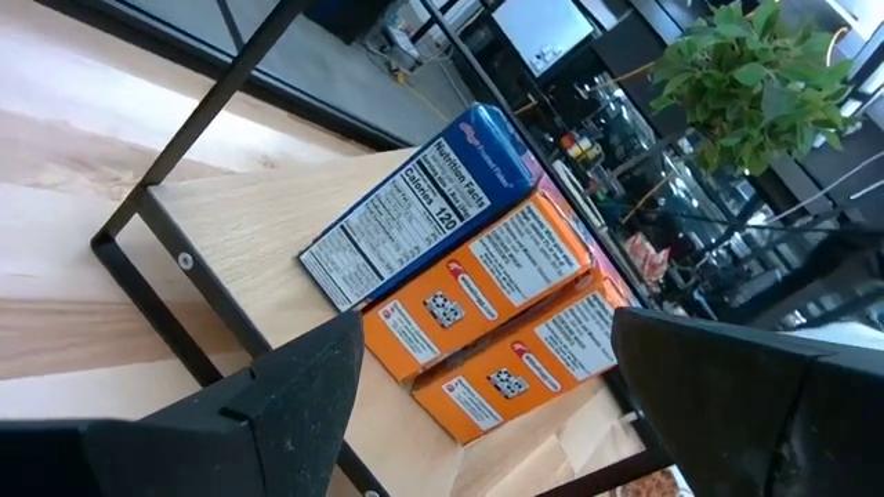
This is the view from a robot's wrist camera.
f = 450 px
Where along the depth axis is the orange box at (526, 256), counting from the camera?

Looks like 18.7 cm.

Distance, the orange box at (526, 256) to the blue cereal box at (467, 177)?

I'd say 4.1 cm.

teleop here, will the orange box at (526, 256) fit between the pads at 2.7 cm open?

no

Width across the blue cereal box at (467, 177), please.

Around 4.2 cm, I'd say.

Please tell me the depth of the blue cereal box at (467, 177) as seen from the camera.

About 18.1 cm.

